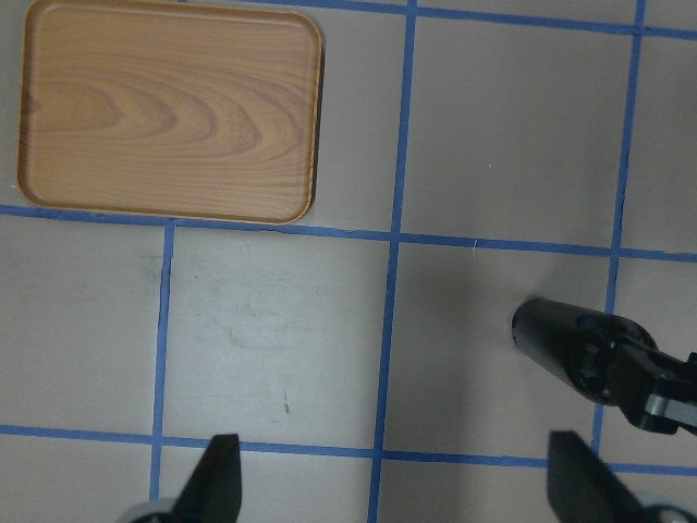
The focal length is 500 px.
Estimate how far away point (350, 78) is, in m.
0.534
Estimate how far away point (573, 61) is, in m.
0.537
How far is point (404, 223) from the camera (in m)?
0.542
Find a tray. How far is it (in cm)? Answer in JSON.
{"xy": [166, 108], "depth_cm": 53.0}
